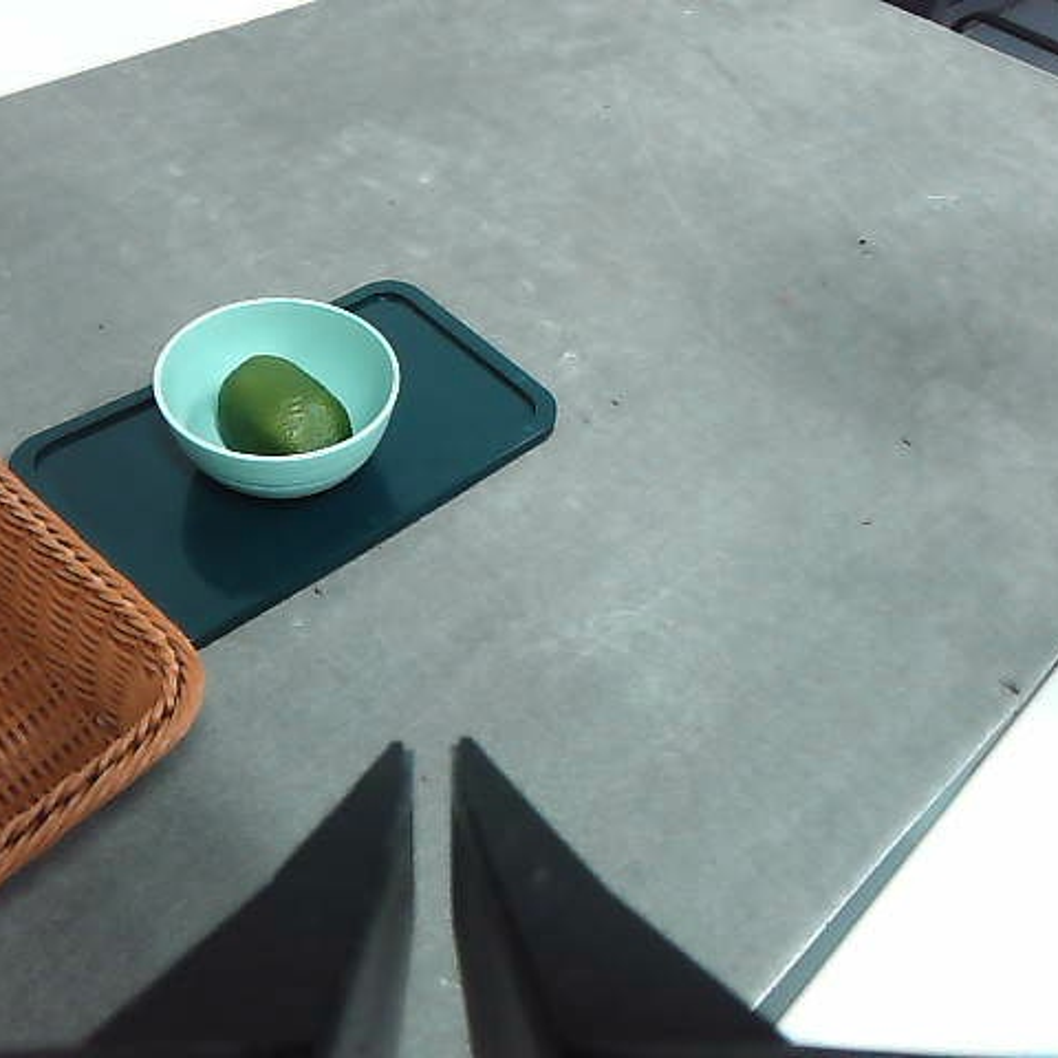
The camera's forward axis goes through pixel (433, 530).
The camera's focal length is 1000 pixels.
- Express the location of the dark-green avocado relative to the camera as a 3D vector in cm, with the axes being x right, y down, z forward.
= (-7.3, -5.9, 48.7)
